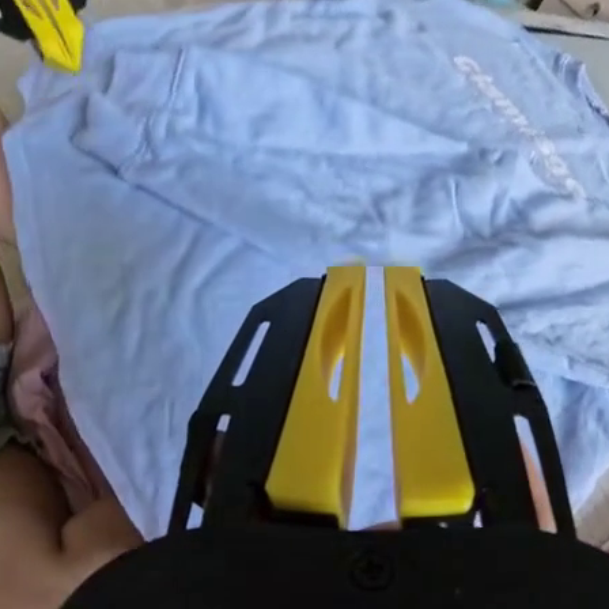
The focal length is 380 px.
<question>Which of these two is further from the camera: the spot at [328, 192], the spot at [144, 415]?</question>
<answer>The more distant is the spot at [328, 192].</answer>
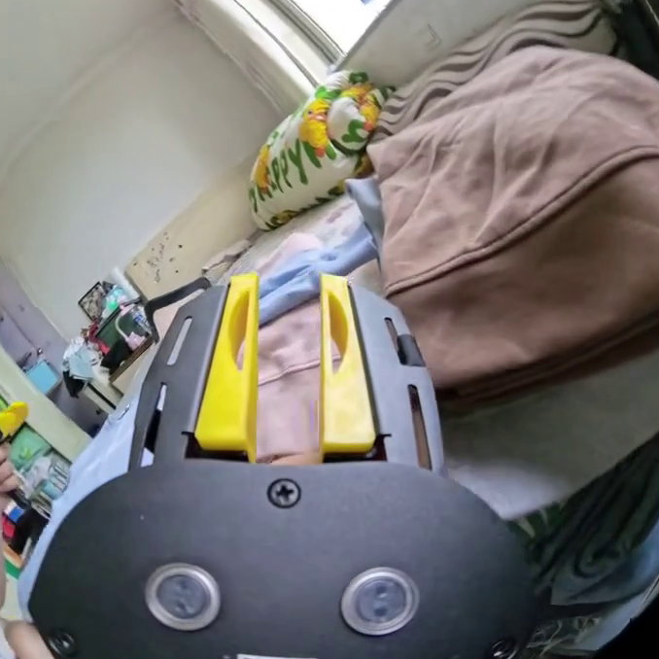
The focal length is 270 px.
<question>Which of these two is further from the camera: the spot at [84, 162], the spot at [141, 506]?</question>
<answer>The more distant is the spot at [84, 162].</answer>
